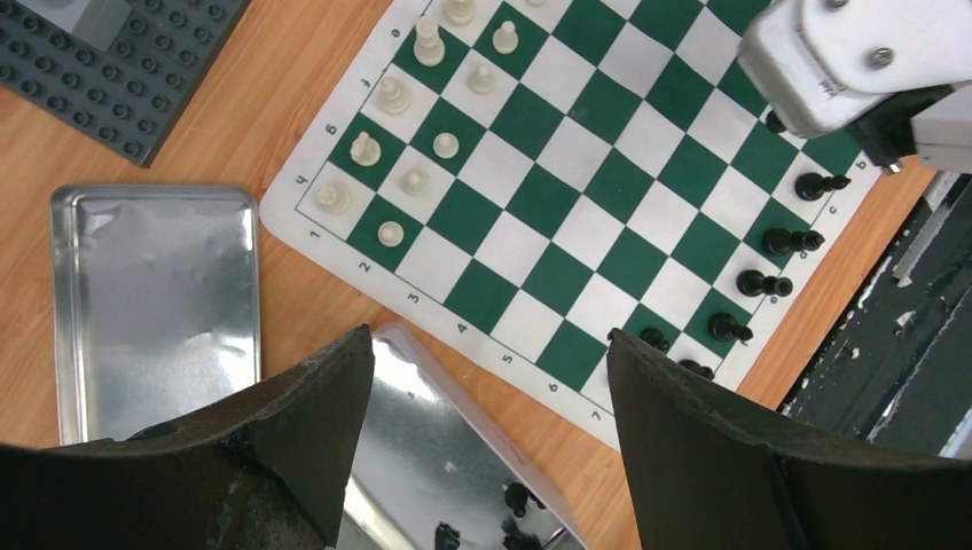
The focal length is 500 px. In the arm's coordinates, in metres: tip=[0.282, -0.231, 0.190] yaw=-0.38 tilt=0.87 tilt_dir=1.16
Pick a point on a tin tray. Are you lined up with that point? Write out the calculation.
Tin tray: at (156, 287)
Spot straight below the gripper: (479, 299)
Gap right in the picture ≈ -0.204 m
Gap up in the picture ≈ 0.007 m
Picture right, in the arm's axes = (cos(yaw), sin(yaw)) = (cos(-0.38), sin(-0.38)) = (0.929, -0.371)
Picture up, in the arm's axes = (-sin(yaw), cos(yaw)) = (0.371, 0.929)
Move = gap right × picture right + gap up × picture up = -0.204 × (0.929, -0.371) + 0.007 × (0.371, 0.929) = (-0.187, 0.082) m
New position = tip + move = (0.282, -0.231) + (-0.187, 0.082) = (0.095, -0.149) m
Length of the move = √((-0.187)² + 0.082²) = 0.204 m
Lined up (within 0.02 m)? 0.204 ≥ 0.02, so no
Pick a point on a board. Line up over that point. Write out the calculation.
Board: at (605, 199)
Spot straight below the gripper: (479, 299)
Gap right in the picture ≈ 0.083 m
Gap up in the picture ≈ 0.068 m
Picture right, in the arm's axes = (cos(yaw), sin(yaw)) = (cos(-0.38), sin(-0.38)) = (0.929, -0.371)
Picture up, in the arm's axes = (-sin(yaw), cos(yaw)) = (0.371, 0.929)
Move = gap right × picture right + gap up × picture up = 0.083 × (0.929, -0.371) + 0.068 × (0.371, 0.929) = (0.102, 0.032) m
New position = tip + move = (0.282, -0.231) + (0.102, 0.032) = (0.384, -0.199) m
Length of the move = √(0.102² + 0.032²) = 0.107 m
Lined up before moving (within 0.02 m)? 0.107 ≥ 0.02, so no
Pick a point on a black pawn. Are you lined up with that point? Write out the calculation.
Black pawn: at (754, 283)
Spot straight below the gripper: (479, 299)
Gap right in the picture ≈ 0.185 m
Gap up in the picture ≈ 0.014 m
Picture right, in the arm's axes = (cos(yaw), sin(yaw)) = (cos(-0.38), sin(-0.38)) = (0.929, -0.371)
Picture up, in the arm's axes = (-sin(yaw), cos(yaw)) = (0.371, 0.929)
Move = gap right × picture right + gap up × picture up = 0.185 × (0.929, -0.371) + 0.014 × (0.371, 0.929) = (0.177, -0.056) m
New position = tip + move = (0.282, -0.231) + (0.177, -0.056) = (0.459, -0.287) m
Length of the move = √(0.177² + (-0.056)²) = 0.186 m
Lined up (within 0.02 m)? 0.186 ≥ 0.02, so no
